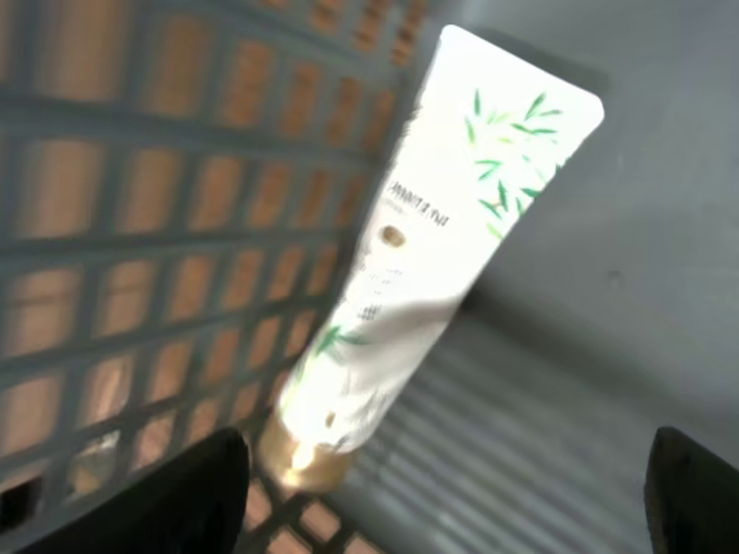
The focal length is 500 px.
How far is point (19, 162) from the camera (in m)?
0.113
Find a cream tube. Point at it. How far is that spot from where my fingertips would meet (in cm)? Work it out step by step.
Where the fingertips would meet: pixel (432, 455), depth ≈ 9.5 cm
Cream tube: pixel (502, 122), depth ≈ 19.2 cm
Ahead = object depth - fingertip depth = 19.2 - 9.5 = 9.7 cm
Right of the fingertips ≈ 2.6 cm
Down from the fingertips ≈ -9.4 cm
Distance = √(ahead² + right² + down²) = √(9.7² + 2.6² + (-9.4)²) = 13.8 cm
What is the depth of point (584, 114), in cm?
18.5
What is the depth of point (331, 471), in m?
0.235
